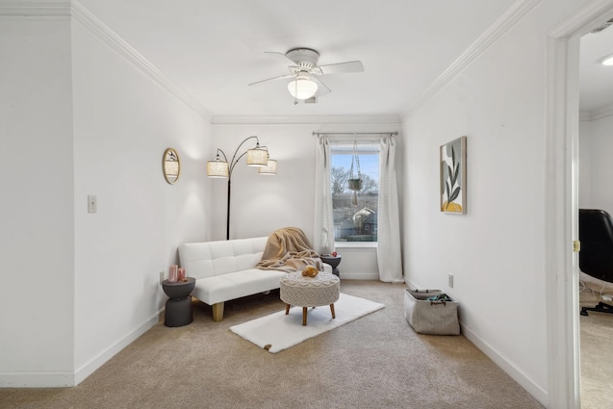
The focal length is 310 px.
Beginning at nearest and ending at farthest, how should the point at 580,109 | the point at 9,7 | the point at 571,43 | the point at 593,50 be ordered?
the point at 571,43 < the point at 9,7 < the point at 593,50 < the point at 580,109

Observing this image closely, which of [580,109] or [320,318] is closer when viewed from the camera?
[320,318]

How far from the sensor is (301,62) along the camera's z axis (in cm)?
275

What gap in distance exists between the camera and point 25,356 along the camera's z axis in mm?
2074

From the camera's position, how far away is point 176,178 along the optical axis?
142 inches

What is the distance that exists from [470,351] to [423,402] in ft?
2.93

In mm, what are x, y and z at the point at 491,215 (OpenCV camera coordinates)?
(1441, 83, 2412)

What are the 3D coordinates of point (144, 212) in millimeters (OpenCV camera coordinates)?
(-1547, 74, 2966)

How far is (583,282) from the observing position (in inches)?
175

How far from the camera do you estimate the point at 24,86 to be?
81.1 inches

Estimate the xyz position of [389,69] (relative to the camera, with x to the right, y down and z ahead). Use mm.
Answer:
(837, -1362, 3127)

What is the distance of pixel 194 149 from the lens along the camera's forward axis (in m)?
4.20

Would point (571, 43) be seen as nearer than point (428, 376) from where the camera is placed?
Yes

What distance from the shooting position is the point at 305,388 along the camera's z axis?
2047 mm

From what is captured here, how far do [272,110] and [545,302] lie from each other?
382cm

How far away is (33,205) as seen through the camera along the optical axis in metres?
2.07

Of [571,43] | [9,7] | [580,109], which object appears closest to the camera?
[571,43]

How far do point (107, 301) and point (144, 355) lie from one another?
53 cm

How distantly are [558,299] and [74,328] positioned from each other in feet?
9.92

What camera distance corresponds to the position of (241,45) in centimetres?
262

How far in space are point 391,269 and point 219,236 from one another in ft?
8.83

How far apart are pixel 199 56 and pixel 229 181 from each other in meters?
2.05
